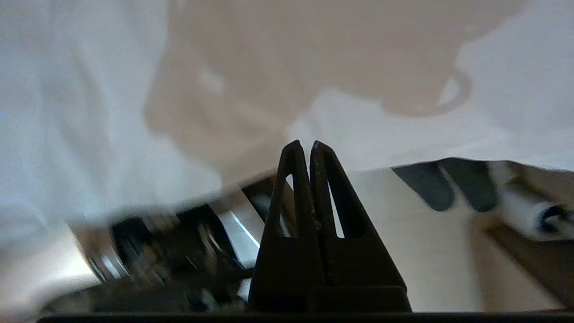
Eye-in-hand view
How far away from the viewer does the point at (226,251) sit? Roughly is fine. -> Maybe 0.74 metres.
From the viewpoint of this shot, is the point at (431,174) under 0.58 metres away? Answer yes or no. -> no
What is the direct line distance between the point at (431,174) and the point at (226,251)? Roughly is fine. -> ~0.60 metres
